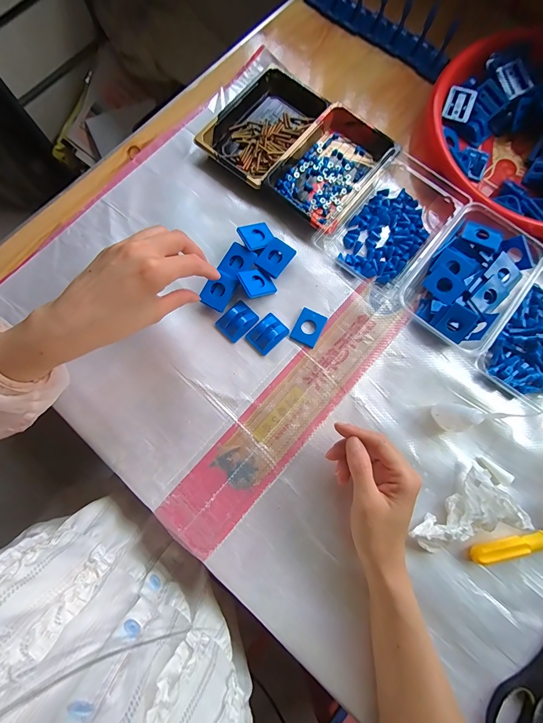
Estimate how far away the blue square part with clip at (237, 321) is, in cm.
37.7
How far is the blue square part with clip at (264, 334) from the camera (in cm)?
37.6
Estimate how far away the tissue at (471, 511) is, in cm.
32.0
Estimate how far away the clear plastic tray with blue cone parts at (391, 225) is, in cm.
39.5
